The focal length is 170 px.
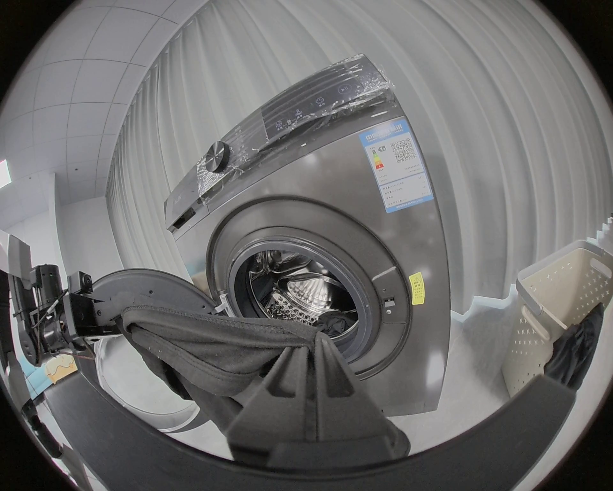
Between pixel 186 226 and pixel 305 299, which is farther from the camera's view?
pixel 305 299

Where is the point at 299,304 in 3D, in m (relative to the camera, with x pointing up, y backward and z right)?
(-0.246, -0.678, -0.029)

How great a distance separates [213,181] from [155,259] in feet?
5.893

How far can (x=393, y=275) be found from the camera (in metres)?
0.230

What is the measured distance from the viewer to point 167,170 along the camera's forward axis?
3.014 ft

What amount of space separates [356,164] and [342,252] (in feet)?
0.424

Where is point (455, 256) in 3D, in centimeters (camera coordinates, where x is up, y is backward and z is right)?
(-4.5, -52.6, 59.7)

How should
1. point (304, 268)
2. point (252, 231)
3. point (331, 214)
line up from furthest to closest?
point (304, 268) > point (252, 231) > point (331, 214)

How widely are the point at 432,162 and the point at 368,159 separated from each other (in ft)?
1.658

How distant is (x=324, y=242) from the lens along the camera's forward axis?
0.260 m

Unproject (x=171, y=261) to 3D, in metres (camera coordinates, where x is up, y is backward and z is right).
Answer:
(-0.134, -1.203, -1.186)

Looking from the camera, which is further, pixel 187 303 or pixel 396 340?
pixel 187 303

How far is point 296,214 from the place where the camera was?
259 millimetres

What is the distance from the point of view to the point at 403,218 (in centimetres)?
19.9

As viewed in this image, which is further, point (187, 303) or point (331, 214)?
point (187, 303)

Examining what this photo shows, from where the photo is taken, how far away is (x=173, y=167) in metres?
0.884

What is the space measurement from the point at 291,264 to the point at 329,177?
0.472 m

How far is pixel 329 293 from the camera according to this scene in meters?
0.633

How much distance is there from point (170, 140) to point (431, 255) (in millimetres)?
1511

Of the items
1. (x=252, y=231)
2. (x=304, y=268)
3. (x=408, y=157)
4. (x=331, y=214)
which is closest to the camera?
(x=408, y=157)

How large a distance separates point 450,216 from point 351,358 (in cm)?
59.8

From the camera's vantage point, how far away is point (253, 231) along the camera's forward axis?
12.00 inches

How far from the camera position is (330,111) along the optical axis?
0.179 metres
